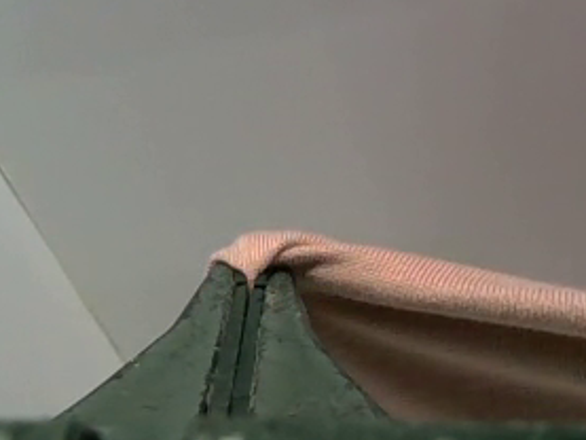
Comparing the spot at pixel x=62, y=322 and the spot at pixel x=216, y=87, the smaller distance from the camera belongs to the spot at pixel x=216, y=87.
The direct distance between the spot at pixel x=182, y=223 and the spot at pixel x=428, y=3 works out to 18.0 cm.
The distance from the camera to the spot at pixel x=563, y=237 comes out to 40.7 cm.
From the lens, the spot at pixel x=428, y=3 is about 34.6 cm away.
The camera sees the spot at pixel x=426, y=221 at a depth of 41.6 cm.
